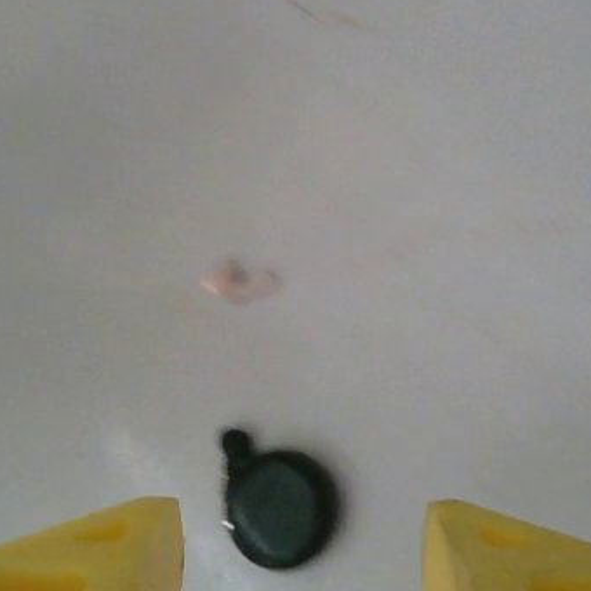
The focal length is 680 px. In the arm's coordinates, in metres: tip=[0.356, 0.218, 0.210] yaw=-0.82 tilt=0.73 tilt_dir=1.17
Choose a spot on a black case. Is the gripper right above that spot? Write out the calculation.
Black case: pixel (280, 506)
Where the gripper would land: (464, 455)
Gap right in the image ≈ -0.071 m
Gap up in the image ≈ -0.021 m
Image right, in the arm's axes = (cos(yaw), sin(yaw)) = (cos(-0.82), sin(-0.82)) = (0.682, -0.731)
Image up, in the arm's axes = (-sin(yaw), cos(yaw)) = (0.731, 0.682)
Move = gap right · image right + gap up · image up = -0.071 · (0.682, -0.731) + (-0.021) · (0.731, 0.682) = (-0.064, 0.038) m
Goal = tip + move = (0.356, 0.218) + (-0.064, 0.038) = (0.292, 0.256) m
Distance to move = √((-0.064)² + 0.038²) = 0.074 m
Lined up (within 0.02 m)? 0.074 ≥ 0.02, so no
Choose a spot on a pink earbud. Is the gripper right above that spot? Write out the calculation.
Pink earbud: pixel (239, 280)
Where the gripper would land: (464, 455)
Gap right in the image ≈ -0.100 m
Gap up in the image ≈ 0.078 m
Image right, in the arm's axes = (cos(yaw), sin(yaw)) = (cos(-0.82), sin(-0.82)) = (0.682, -0.731)
Image up, in the arm's axes = (-sin(yaw), cos(yaw)) = (0.731, 0.682)
Move = gap right · image right + gap up · image up = -0.100 · (0.682, -0.731) + 0.078 · (0.731, 0.682) = (-0.011, 0.126) m
Goal = tip + move = (0.356, 0.218) + (-0.011, 0.126) = (0.345, 0.344) m
Distance to move = √((-0.011)² + 0.126²) = 0.126 m
Lined up (within 0.02 m)? 0.126 ≥ 0.02, so no
